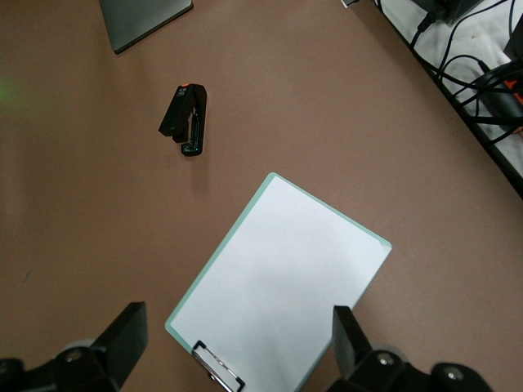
To face the clipboard at (253, 318) head-on, the arm should shift in its camera frame down.
